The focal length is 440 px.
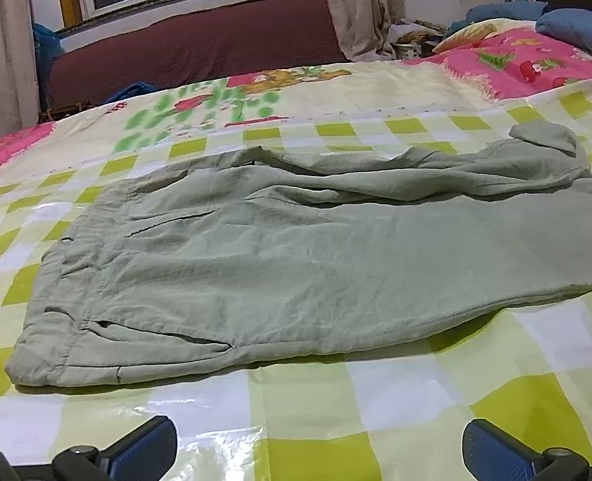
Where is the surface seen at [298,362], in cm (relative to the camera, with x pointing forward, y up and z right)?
(24.4, -6.9, 0.1)

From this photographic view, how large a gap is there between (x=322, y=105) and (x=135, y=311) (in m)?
0.600

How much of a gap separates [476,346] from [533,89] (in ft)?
2.475

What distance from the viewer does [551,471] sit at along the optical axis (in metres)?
0.073

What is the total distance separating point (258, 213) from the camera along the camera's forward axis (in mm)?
389

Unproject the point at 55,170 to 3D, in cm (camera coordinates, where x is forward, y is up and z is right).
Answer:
(69.9, 14.1, -42.8)

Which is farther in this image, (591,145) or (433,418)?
(591,145)

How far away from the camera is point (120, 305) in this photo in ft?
0.984

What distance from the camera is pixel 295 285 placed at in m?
0.297

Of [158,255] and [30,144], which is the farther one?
[30,144]

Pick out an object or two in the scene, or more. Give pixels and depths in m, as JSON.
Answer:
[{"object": "pale sage-green cotton pants", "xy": [316, 252], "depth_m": 0.340}, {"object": "glossy green-and-white checked plastic sheet", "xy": [316, 399], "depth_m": 0.218}]

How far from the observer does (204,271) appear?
12.50 inches

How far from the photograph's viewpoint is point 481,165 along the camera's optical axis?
403 millimetres

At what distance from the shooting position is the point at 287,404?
0.215 metres

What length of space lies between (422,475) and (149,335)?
18.9 cm

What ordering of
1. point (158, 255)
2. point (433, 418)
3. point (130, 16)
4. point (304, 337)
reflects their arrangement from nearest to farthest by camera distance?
point (433, 418) < point (304, 337) < point (158, 255) < point (130, 16)

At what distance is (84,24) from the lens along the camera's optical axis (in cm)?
208.2

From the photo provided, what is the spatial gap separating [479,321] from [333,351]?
0.316ft
